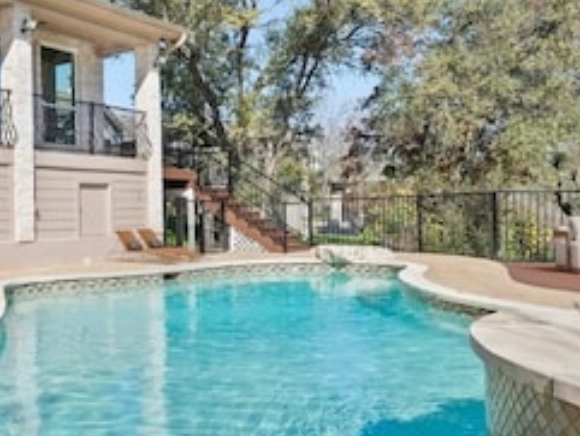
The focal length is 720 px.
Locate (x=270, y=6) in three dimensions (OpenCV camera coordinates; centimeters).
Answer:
(-63, -598, 2041)

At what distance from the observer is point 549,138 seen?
1821 cm

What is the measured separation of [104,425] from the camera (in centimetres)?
502

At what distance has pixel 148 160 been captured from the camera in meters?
15.5

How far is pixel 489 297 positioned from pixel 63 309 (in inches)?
214

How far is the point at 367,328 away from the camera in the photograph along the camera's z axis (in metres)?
8.94

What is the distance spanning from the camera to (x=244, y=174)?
2006cm

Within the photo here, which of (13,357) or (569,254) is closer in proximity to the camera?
(13,357)

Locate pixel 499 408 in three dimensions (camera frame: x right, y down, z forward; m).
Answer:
(0.90, 0.85, 3.54)

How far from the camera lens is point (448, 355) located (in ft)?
24.8

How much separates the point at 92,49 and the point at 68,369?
1085 cm

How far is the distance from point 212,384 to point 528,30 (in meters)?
16.9

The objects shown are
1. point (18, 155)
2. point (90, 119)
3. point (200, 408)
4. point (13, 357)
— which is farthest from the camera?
point (90, 119)

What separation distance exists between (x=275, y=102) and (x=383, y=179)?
12.3 ft

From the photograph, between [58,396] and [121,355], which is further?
[121,355]

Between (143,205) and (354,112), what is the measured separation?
9.70m

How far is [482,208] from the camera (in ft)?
54.3

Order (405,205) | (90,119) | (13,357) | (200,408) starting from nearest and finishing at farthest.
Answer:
(200,408) → (13,357) → (90,119) → (405,205)

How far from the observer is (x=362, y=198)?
1723 centimetres

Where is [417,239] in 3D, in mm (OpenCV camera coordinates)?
(2693, 464, 17124)

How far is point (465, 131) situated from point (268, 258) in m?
7.57

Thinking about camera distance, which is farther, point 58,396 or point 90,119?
point 90,119

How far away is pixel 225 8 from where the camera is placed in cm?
1965
